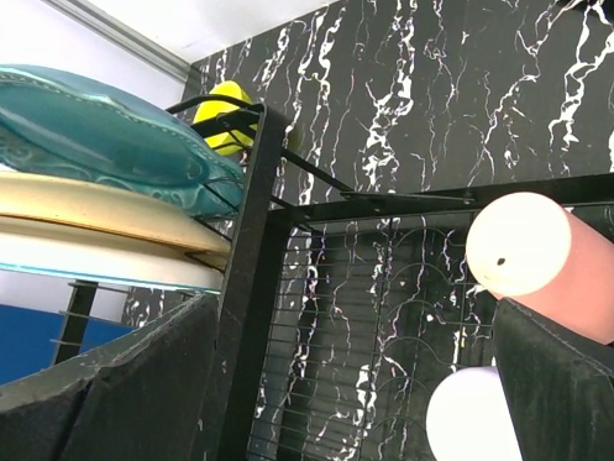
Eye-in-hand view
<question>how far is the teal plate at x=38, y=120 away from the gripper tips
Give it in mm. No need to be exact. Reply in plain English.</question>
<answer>The teal plate at x=38, y=120 sits 260 millimetres from the gripper's fingertips.</answer>
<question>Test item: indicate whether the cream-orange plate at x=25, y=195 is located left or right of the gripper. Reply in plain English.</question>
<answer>To bring the tool in line with the cream-orange plate at x=25, y=195, nudge it left.</answer>
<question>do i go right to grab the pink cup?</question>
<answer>Yep</answer>
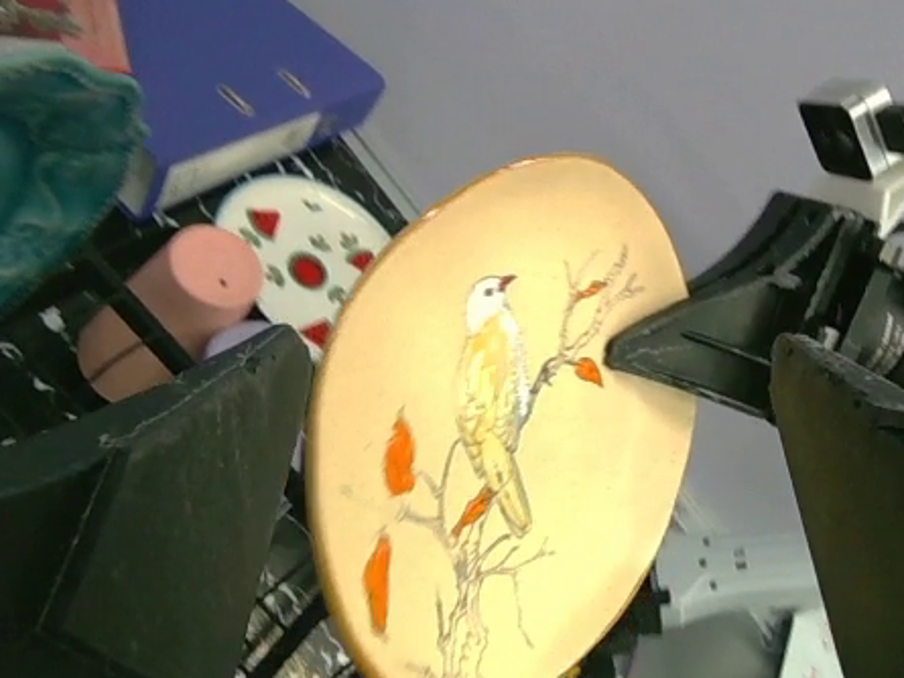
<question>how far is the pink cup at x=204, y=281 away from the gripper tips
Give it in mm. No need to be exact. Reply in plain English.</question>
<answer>The pink cup at x=204, y=281 sits 397 millimetres from the gripper's fingertips.</answer>
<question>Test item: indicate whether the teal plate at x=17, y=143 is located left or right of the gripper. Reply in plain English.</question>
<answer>To bring the tool in line with the teal plate at x=17, y=143, nudge it left.</answer>
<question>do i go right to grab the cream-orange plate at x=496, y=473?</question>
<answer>Nope</answer>
